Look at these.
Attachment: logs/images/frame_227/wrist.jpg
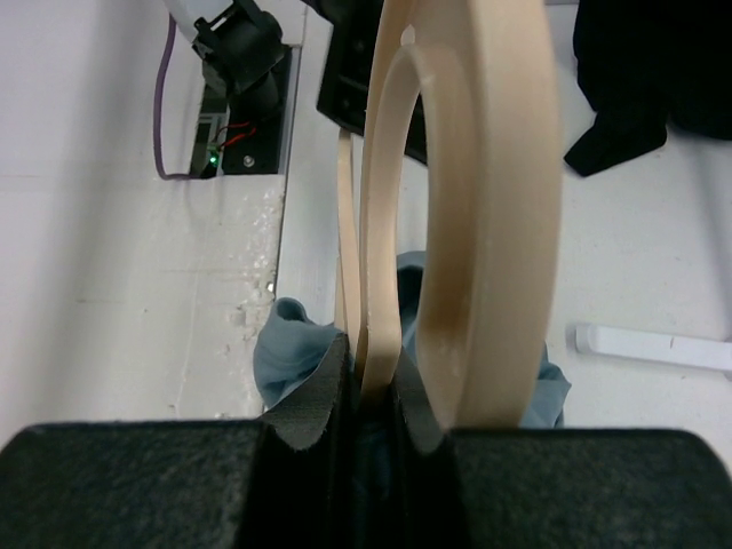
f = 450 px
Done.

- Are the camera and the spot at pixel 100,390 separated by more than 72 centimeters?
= no
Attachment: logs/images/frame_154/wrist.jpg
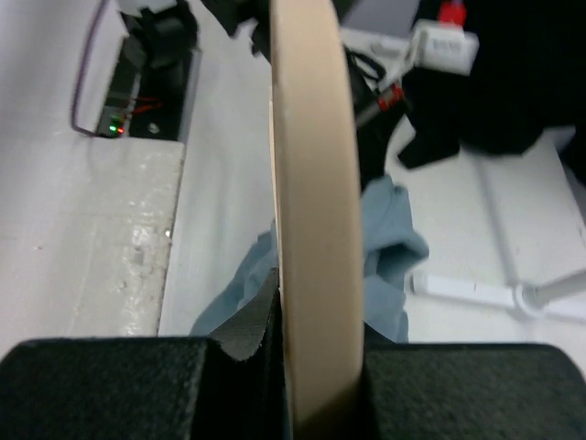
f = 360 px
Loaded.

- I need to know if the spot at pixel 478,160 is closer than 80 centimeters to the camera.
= yes
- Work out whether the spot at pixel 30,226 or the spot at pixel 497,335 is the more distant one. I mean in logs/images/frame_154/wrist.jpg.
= spot at pixel 497,335
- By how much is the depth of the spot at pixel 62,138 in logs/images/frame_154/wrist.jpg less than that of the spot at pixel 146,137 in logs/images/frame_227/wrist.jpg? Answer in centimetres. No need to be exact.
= 9
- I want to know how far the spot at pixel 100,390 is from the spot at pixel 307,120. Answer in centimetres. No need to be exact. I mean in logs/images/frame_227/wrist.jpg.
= 40
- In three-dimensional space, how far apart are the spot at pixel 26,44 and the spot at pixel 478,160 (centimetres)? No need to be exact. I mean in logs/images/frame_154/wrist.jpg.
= 77
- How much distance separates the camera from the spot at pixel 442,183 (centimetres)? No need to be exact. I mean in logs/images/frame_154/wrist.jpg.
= 61
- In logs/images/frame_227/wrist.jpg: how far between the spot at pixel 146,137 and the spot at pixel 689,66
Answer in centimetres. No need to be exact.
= 67
